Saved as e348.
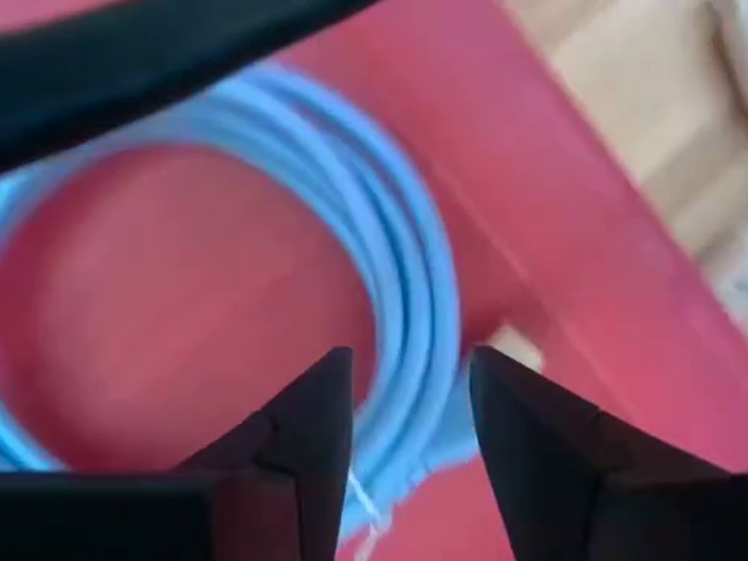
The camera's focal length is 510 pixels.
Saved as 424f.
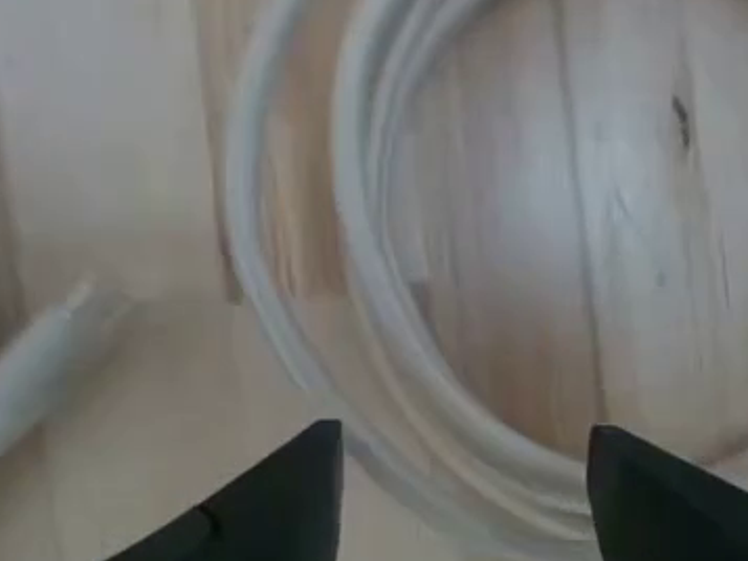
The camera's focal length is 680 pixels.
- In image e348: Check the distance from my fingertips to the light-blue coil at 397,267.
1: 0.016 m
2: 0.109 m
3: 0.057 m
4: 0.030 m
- 4
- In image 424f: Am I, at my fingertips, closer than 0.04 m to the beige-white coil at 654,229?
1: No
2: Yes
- 1
